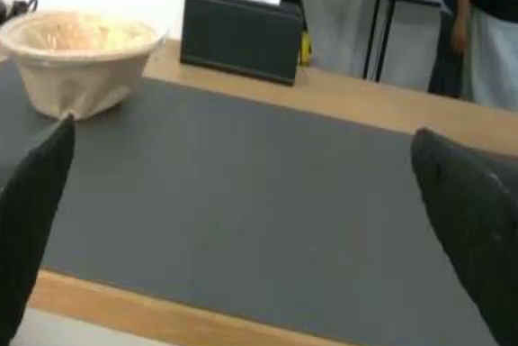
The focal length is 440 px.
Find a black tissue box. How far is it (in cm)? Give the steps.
Location: (230, 35)
Edge pixels: (183, 22), (300, 46)
Apparent size = sqrt((300 - 183)^2 + (46 - 22)^2) = 119 px
Physical size ≈ 19.4 cm
Depth = focal length * physical size / apparent size = 440 * 19.4 / 119 = 71.7 cm
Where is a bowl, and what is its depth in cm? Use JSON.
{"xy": [81, 59], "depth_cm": 42.4}
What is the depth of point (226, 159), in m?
0.470
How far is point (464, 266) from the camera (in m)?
0.105
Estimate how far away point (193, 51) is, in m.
0.740
